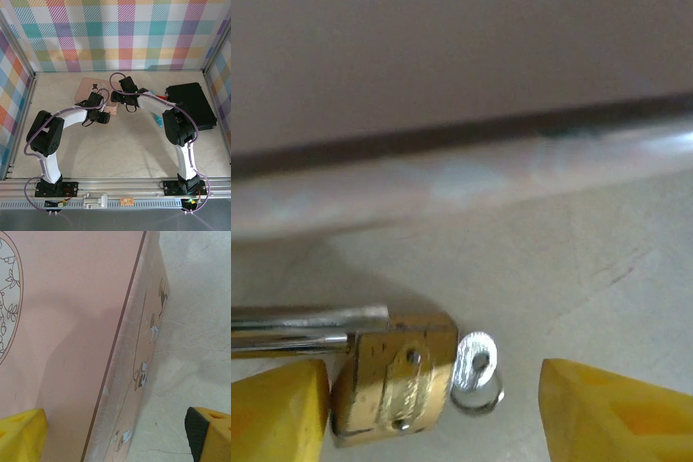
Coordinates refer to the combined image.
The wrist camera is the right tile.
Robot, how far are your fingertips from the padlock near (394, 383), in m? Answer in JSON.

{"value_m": 0.011}

